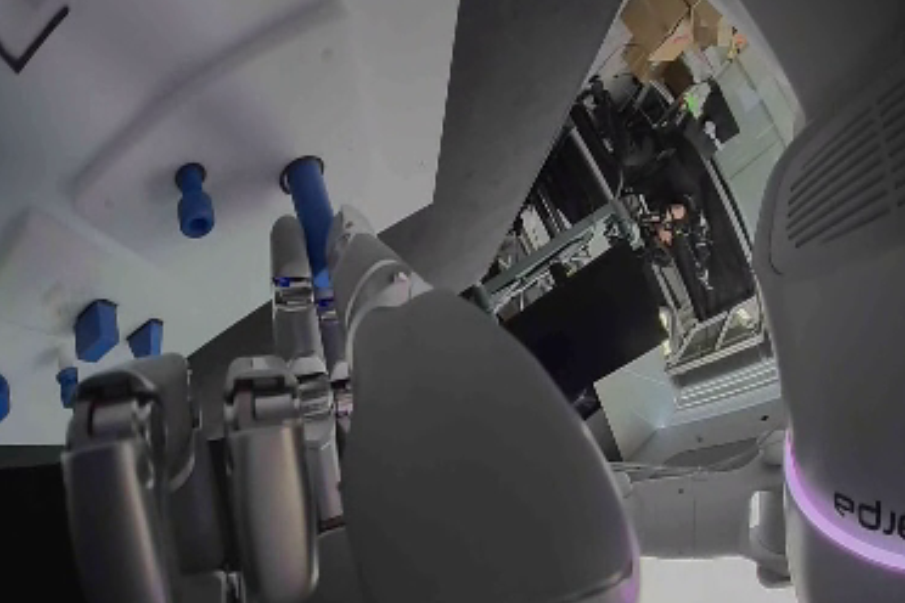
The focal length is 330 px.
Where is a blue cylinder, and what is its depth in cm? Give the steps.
Location: (195, 210)
Endpoints: (192, 163), (197, 236)
Size in the image = sqrt((197 - 192)^2 + (236 - 163)^2) = 73 px
Actual size: about 2.3 cm
Depth = focal length * actual size / size in the image = 330 * 2.3 / 73 = 10.4 cm
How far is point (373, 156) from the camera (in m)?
0.168
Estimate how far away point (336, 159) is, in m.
0.151
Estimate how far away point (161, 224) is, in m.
0.114
